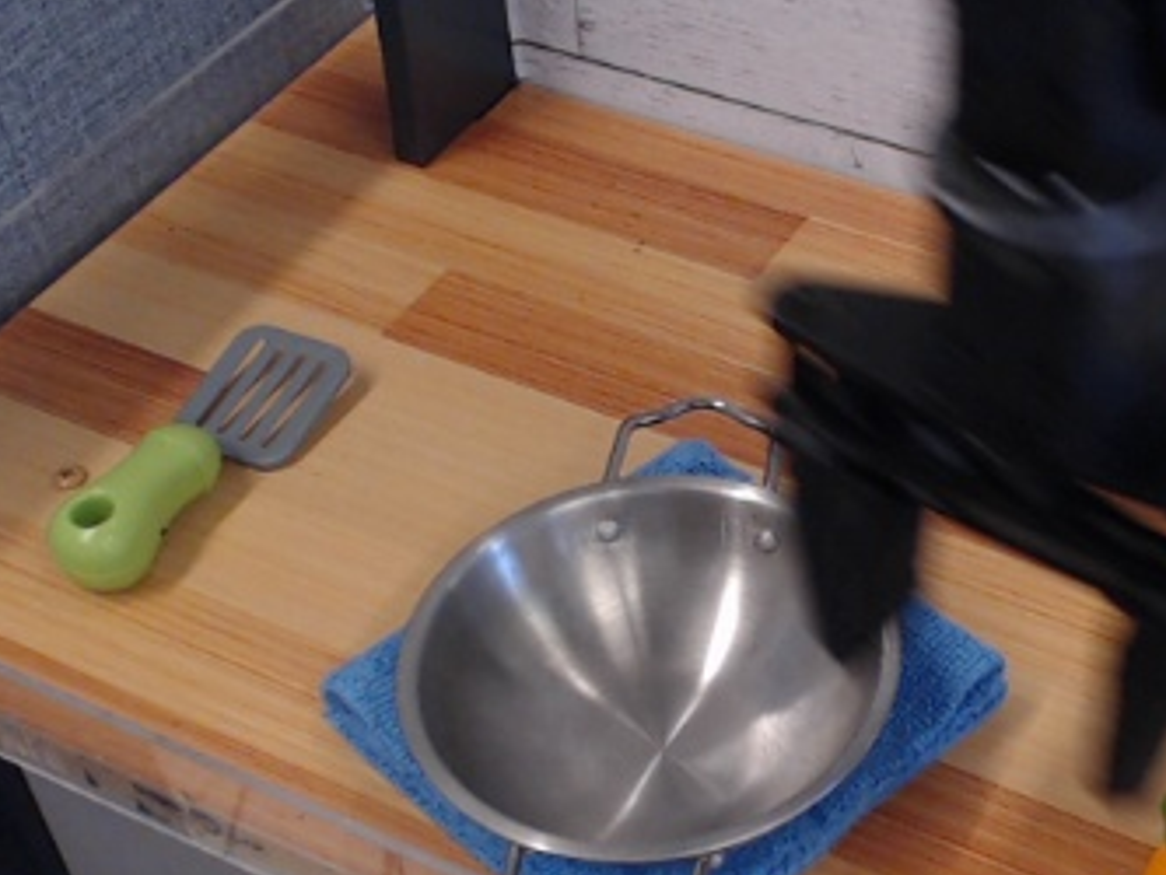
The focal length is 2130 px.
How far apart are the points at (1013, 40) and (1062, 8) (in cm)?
1.1
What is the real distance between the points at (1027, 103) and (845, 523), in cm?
9.3
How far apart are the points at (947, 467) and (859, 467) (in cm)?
1.5
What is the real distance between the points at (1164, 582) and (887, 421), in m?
0.06
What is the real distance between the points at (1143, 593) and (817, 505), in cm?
6.1
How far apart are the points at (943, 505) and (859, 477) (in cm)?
1.5
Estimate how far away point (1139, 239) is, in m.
0.30
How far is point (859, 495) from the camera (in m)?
0.36
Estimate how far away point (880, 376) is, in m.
0.35
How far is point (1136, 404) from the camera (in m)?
0.34
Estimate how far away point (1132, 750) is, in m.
0.35
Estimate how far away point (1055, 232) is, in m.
0.30
